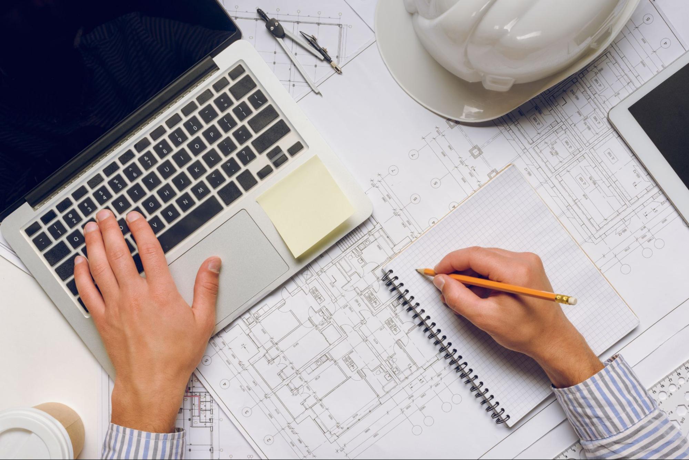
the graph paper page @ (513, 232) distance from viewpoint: 58.0 cm.
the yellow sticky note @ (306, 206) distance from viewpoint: 55.2 cm.
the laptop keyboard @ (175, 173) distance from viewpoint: 54.6 cm.
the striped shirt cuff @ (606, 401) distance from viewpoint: 55.4 cm.
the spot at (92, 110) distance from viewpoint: 53.4 cm.
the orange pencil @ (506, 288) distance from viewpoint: 51.6 cm.
